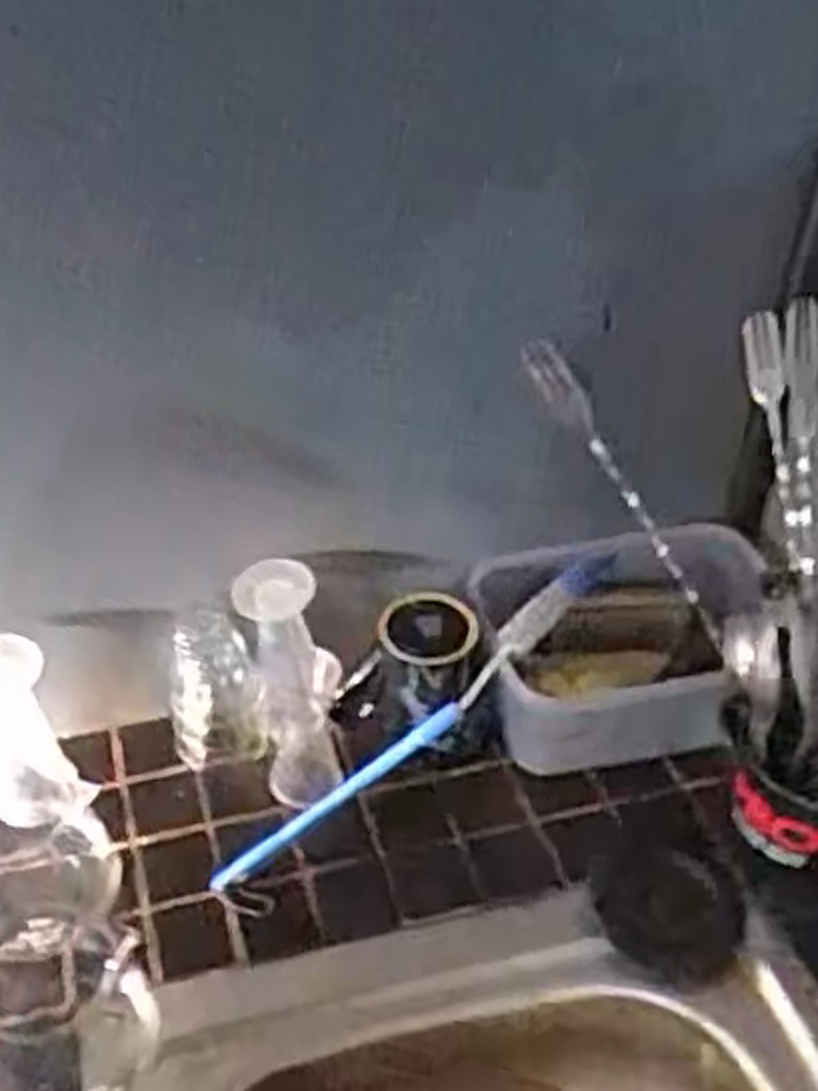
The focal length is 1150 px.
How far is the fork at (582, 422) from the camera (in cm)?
64.4
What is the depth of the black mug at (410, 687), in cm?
76.6
